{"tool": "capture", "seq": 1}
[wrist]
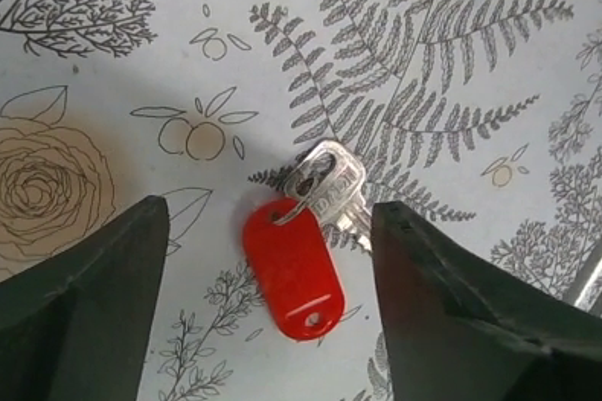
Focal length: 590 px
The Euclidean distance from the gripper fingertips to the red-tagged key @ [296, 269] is 3 centimetres.
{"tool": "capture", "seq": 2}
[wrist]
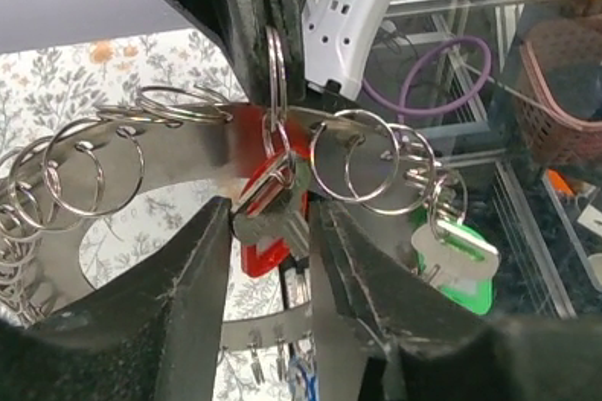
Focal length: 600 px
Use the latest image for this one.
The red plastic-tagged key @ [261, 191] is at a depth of 14 centimetres.
